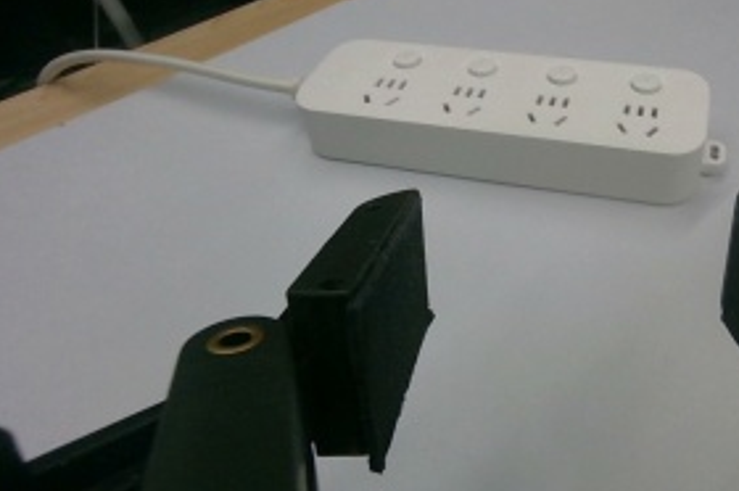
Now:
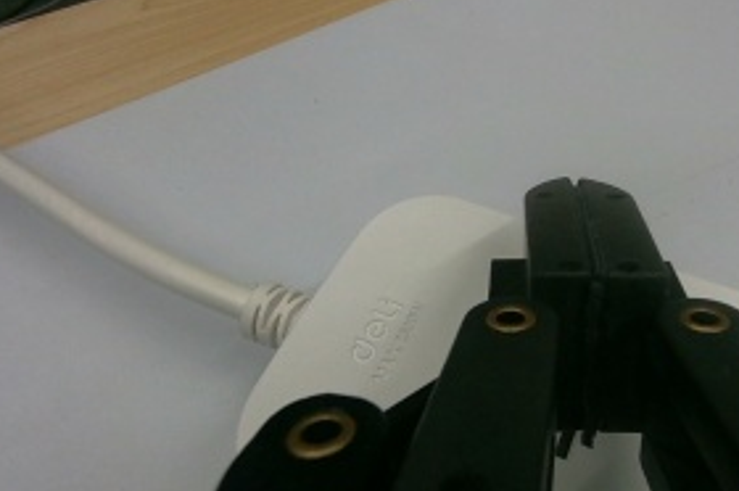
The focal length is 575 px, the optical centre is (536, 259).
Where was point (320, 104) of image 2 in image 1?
[310, 45]
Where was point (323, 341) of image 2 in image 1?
[319, 79]
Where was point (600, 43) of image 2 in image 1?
[445, 6]
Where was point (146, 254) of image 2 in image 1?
[249, 78]
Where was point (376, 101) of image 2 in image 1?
[336, 40]
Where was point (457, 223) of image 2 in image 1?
[366, 47]
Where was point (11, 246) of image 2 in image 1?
[184, 104]
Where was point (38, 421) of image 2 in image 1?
[212, 147]
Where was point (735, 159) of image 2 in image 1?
[504, 39]
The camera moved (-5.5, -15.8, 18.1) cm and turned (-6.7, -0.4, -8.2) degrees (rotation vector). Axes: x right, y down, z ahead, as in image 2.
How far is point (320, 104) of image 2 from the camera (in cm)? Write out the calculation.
In image 1: (310, 45)
Lens distortion: small
Without the rotation = (310, 45) rotated by (6.7, 0.4, 8.2) degrees = (342, -67)
Disparity in y = -67 − 104 = -171 px
Pixels from centre = -67 − 259 = -326 px
Depth = (focal length × move down − pixels from centre × move ahead) ÷ disparity = (575 × (-15.8) − (-326) × 18.1) ÷ (-171) = (-9085 − (-5900.6)) ÷ (-171) = -3184.4 ÷ (-171) = 18.6 cm
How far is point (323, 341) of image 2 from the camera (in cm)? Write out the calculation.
In image 1: (319, 79)
Lens distortion: small
Without the rotation = (319, 79) rotated by (6.7, 0.4, 8.2) degrees = (347, -28)
Disparity in y = -28 − 341 = -369 px
Pixels from centre = -28 − 259 = -287 px
Depth = (focal length × move down − pixels from centre × move ahead) ÷ disparity = (575 × (-15.8) − (-287) × 18.1) ÷ (-369) = (-9085 − (-5194.7)) ÷ (-369) = -3890.3 ÷ (-369) = 10.5 cm
